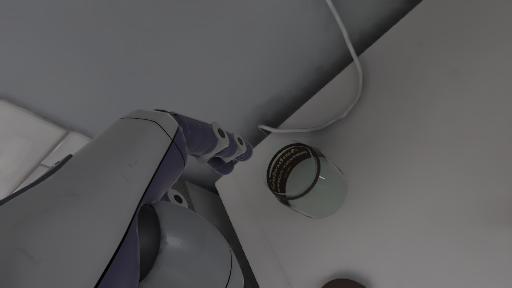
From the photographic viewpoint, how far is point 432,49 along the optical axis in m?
0.41

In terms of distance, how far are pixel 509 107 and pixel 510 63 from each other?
2.12 inches

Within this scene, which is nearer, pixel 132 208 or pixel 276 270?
pixel 132 208

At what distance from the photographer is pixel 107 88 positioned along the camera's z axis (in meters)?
0.39

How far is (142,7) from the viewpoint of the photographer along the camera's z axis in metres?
0.34

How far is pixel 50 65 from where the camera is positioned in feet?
1.13

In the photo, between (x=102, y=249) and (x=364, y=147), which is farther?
(x=364, y=147)

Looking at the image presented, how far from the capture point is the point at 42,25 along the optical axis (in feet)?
1.04

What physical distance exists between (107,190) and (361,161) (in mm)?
361

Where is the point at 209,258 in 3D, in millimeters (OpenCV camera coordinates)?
(-14, 35, 100)

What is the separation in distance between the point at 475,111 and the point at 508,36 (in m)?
0.10

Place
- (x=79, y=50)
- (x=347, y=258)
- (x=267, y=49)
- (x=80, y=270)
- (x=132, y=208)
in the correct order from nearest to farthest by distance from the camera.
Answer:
(x=80, y=270) < (x=132, y=208) < (x=79, y=50) < (x=347, y=258) < (x=267, y=49)

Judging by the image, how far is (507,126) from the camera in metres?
0.34

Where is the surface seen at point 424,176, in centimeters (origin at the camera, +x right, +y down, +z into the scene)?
(18.4, 3.5, 35.9)

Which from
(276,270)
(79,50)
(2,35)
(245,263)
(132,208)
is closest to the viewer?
(132,208)

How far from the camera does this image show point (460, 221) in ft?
1.06

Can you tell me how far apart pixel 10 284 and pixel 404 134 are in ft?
1.31

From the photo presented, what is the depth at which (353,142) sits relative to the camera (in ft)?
1.39

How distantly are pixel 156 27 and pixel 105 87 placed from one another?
93 mm

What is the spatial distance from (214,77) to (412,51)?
260 millimetres

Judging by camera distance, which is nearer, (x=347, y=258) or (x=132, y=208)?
(x=132, y=208)

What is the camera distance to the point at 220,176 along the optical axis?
1.898 feet

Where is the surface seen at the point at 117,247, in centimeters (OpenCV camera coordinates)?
(-3.3, 2.5, 7.9)
